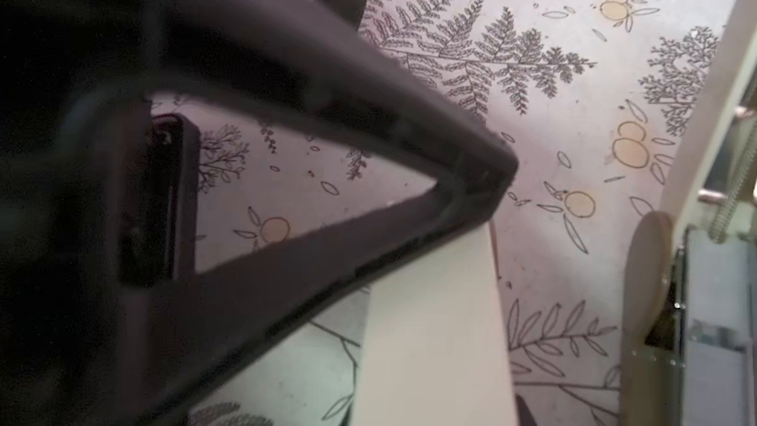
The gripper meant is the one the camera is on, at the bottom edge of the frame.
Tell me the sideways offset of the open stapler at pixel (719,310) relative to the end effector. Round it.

Around 6 cm right.

